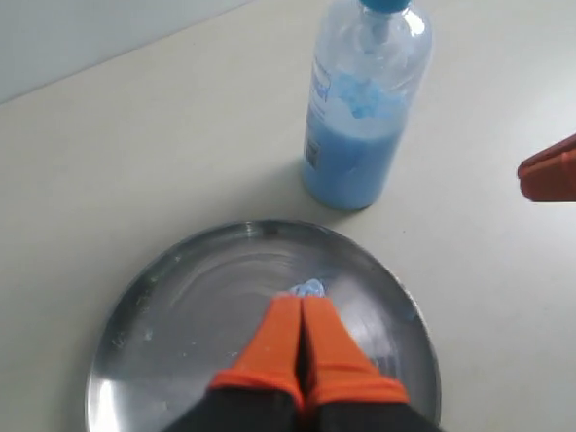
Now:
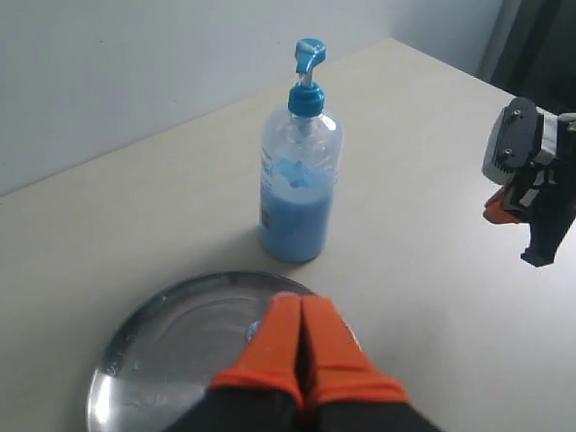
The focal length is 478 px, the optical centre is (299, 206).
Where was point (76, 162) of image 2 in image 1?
[76, 67]
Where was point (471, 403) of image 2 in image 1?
[570, 408]
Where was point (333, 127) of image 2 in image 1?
[420, 31]
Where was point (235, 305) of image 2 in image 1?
[271, 262]
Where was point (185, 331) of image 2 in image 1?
[208, 293]
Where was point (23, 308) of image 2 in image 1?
[12, 254]
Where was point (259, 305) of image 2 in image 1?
[297, 262]
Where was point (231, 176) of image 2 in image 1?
[265, 93]
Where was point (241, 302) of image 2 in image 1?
[278, 259]
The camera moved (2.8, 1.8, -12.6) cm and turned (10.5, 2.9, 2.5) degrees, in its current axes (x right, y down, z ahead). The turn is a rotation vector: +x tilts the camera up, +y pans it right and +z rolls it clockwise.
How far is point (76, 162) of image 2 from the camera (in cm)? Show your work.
Same point in image 1: (76, 67)
Lens distortion: small
With the camera's turn undone = (76, 67) rotated by (-10.5, -2.9, -2.5) degrees = (50, 166)
Parallax in x = 50 - 76 = -26 px
Pixels from centre = 50 - 299 = -249 px
Depth = (focal length * move right - pixels from centre * move ahead) / parallax = (478 * 2.8 - (-249) * (-12.6)) / (-26) = (1338.4 - 3137.4) / (-26) = -1799 / (-26) = 69.2 cm
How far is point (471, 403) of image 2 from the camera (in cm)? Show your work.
Same point in image 1: (570, 408)
Lens distortion: small
With the camera's turn undone = (570, 408) rotated by (-10.5, -2.9, -2.5) degrees = (575, 500)
Parallax in x = 575 - 471 = 104 px
Pixels from centre = 575 - 299 = 276 px
Depth = (focal length * move right - pixels from centre * move ahead) / parallax = (478 * 2.8 - 276 * (-12.6)) / 104 = (1338.4 - (-3477.6)) / 104 = 4816 / 104 = 46.3 cm
